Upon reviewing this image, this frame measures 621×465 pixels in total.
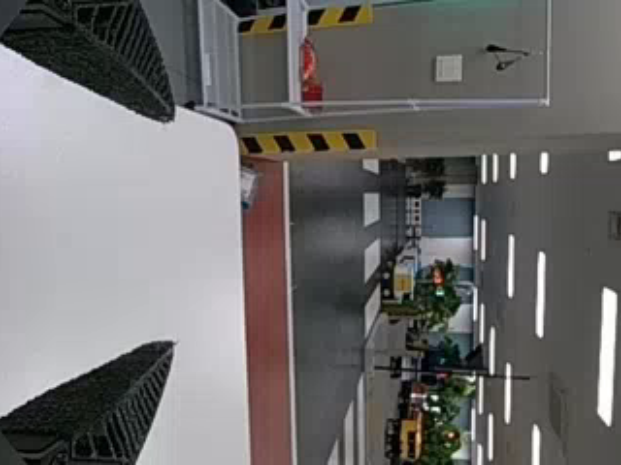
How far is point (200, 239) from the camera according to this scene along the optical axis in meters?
0.57

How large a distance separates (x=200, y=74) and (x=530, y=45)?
157.4 centimetres

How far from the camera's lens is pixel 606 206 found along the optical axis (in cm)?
374.8

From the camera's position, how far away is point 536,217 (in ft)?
20.84

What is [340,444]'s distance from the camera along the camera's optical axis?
5.13m

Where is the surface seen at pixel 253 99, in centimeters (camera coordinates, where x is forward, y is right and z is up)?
(229.1, -30.2, 71.7)

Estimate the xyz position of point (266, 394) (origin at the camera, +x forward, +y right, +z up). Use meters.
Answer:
(2.870, -0.287, -1.095)

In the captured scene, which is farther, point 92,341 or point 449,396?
point 449,396

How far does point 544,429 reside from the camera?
568.8cm

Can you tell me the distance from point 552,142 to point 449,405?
11.12m

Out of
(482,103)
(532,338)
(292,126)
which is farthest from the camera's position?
(532,338)

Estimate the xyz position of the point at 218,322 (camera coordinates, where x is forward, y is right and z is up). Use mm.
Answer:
(606, -128, -127)

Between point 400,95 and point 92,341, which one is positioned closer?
point 92,341

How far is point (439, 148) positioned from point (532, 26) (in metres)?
0.73

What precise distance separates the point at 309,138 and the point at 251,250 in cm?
81.2

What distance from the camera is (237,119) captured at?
2.25 m

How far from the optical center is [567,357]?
4804mm

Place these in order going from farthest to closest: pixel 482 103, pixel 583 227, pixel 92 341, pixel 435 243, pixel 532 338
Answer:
pixel 435 243, pixel 532 338, pixel 583 227, pixel 482 103, pixel 92 341

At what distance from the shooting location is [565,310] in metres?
4.93

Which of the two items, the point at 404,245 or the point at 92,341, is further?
the point at 404,245

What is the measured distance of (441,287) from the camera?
9246 mm

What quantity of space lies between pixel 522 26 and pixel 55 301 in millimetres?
2200

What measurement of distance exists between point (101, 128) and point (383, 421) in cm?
926.5
